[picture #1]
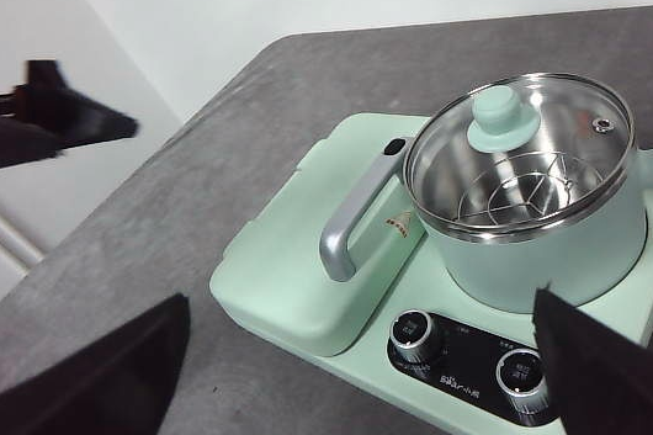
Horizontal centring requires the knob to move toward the left.
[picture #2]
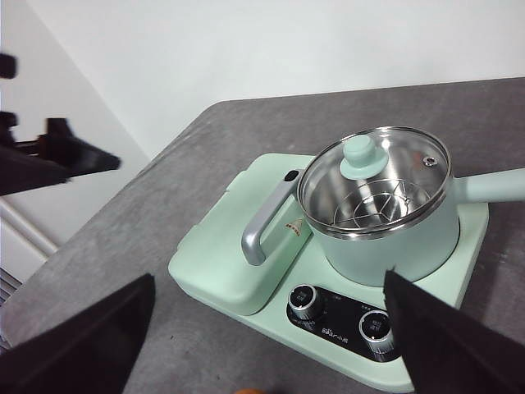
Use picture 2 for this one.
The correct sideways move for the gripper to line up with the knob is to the right.
